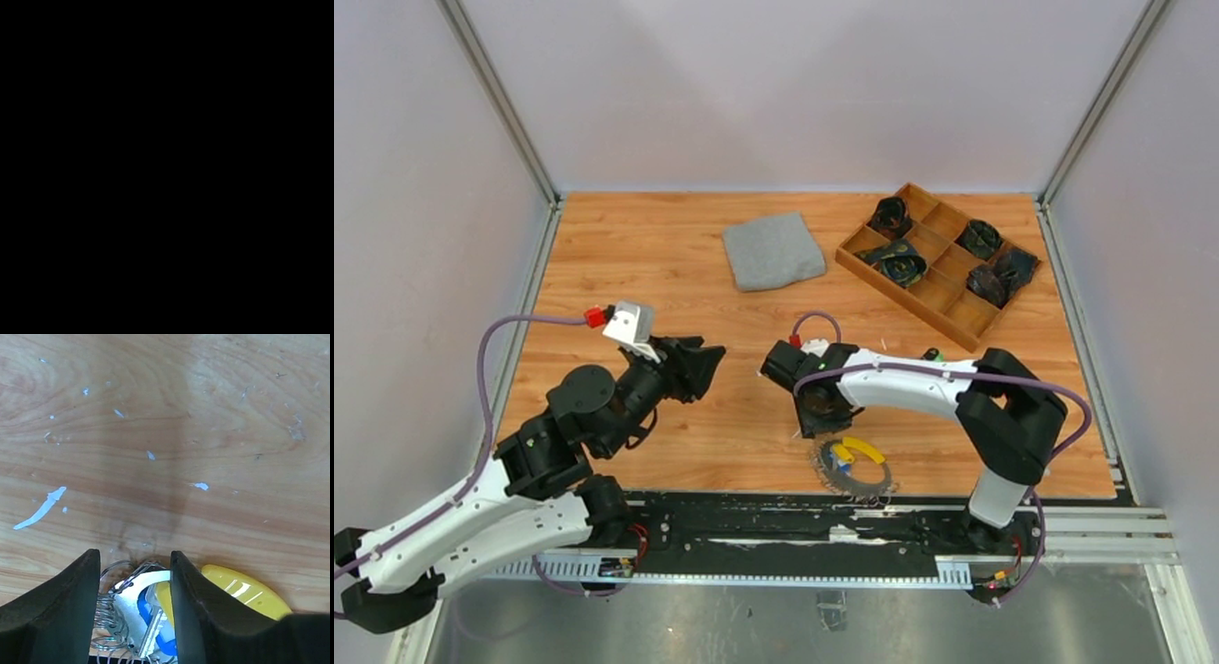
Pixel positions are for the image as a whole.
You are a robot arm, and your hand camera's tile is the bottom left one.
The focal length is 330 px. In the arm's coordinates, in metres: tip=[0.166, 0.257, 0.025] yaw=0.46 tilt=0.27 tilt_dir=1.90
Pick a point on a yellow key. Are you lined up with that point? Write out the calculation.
Yellow key: pixel (248, 591)
Going straight down, the gripper lands at: (133, 541)
Gap right in the image ≈ 0.059 m
Gap up in the image ≈ -0.029 m
Image right, in the arm's axes = (cos(yaw), sin(yaw)) = (cos(0.46), sin(0.46)) = (0.896, 0.444)
Image up, in the arm's axes = (-sin(yaw), cos(yaw)) = (-0.444, 0.896)
Move = gap right × image right + gap up × image up = 0.059 × (0.896, 0.444) + (-0.029) × (-0.444, 0.896) = (0.066, 0.000) m
New position = tip + move = (0.166, 0.257) + (0.066, 0.000) = (0.232, 0.257) m
Distance to move = √(0.066² + 0.000²) = 0.066 m
Lined up (within 0.02 m)? 0.066 ≥ 0.02, so no
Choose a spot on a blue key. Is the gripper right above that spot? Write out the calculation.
Blue key: pixel (156, 615)
Going straight down, the gripper lands at: (133, 541)
Gap right in the image ≈ 0.011 m
Gap up in the image ≈ -0.043 m
Image right, in the arm's axes = (cos(yaw), sin(yaw)) = (cos(0.46), sin(0.46)) = (0.896, 0.444)
Image up, in the arm's axes = (-sin(yaw), cos(yaw)) = (-0.444, 0.896)
Move = gap right × image right + gap up × image up = 0.011 × (0.896, 0.444) + (-0.043) × (-0.444, 0.896) = (0.029, -0.034) m
New position = tip + move = (0.166, 0.257) + (0.029, -0.034) = (0.195, 0.223) m
Distance to move = √(0.029² + (-0.034)²) = 0.045 m
Lined up (within 0.02 m)? 0.045 ≥ 0.02, so no
